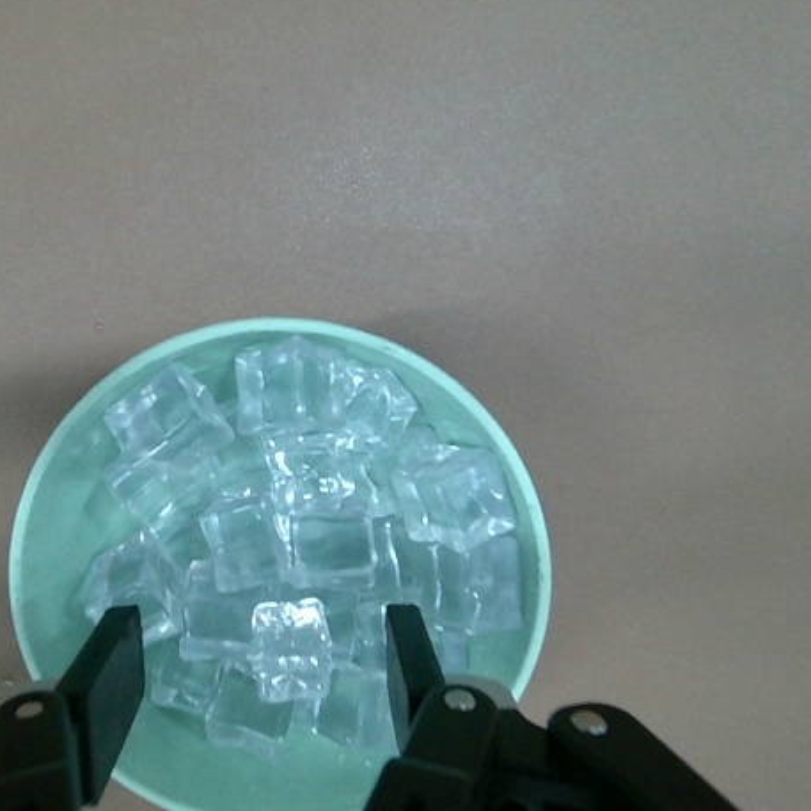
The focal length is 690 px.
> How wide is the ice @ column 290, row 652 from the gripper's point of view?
0.9 inches.
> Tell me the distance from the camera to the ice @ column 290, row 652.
7.5 inches.
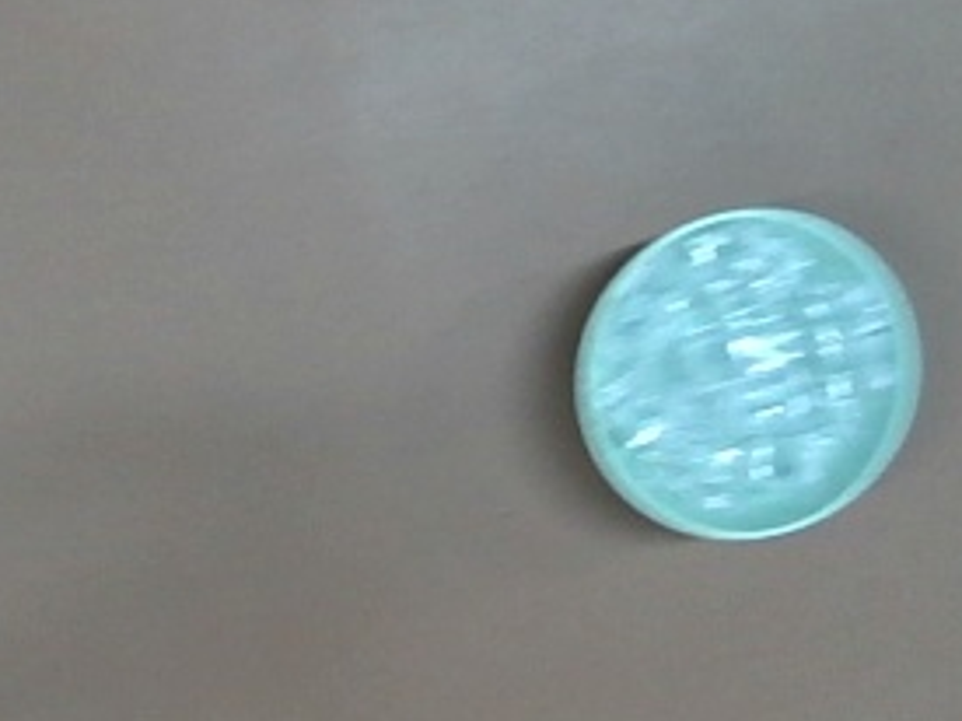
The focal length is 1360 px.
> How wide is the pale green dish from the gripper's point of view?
5.4 inches.
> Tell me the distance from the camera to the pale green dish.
22.1 inches.
